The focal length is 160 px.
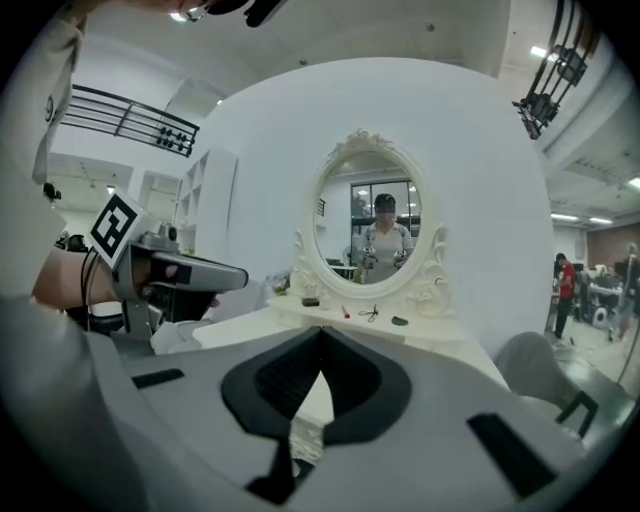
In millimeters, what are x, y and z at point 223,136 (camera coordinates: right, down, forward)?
(-1174, -1448, 1421)

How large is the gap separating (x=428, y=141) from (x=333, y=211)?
19.52 inches

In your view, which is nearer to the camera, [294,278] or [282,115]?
[294,278]

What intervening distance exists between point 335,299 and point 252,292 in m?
0.54

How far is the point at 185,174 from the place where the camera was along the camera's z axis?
1.30 meters

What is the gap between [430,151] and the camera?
1.489 feet

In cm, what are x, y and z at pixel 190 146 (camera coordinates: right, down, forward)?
(-255.3, -213.7, 213.0)

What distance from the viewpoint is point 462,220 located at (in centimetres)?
42.0

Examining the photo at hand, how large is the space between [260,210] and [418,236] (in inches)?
34.66

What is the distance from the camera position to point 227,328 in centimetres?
55.3

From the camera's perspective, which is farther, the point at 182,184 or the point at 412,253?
the point at 182,184

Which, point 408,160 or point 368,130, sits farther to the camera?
point 368,130

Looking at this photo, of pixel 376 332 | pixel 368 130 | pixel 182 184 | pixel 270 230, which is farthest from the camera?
pixel 182 184

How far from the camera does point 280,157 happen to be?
0.86 metres

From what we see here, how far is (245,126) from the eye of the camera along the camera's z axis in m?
1.14

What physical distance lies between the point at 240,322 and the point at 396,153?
951 millimetres

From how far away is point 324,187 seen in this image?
70.4cm

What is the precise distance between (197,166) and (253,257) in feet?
3.58

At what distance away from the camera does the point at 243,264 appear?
3.331ft

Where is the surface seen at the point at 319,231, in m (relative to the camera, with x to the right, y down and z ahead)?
(-0.002, -0.115, 0.716)

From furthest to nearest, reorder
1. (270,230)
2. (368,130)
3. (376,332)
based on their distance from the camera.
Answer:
(270,230) > (368,130) > (376,332)

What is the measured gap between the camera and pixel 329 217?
27.40 inches

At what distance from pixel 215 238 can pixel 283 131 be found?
920 millimetres
